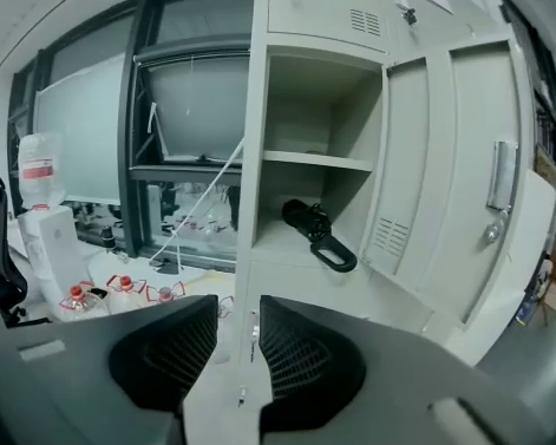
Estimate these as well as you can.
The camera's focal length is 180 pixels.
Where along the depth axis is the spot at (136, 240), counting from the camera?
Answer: 1095 millimeters
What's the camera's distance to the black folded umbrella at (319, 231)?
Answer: 440 millimeters
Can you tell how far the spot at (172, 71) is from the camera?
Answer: 850 millimeters
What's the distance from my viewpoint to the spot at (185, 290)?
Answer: 927 millimeters
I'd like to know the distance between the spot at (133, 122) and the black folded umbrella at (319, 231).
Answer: 1328 millimeters
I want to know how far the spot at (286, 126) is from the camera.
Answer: 665 millimeters
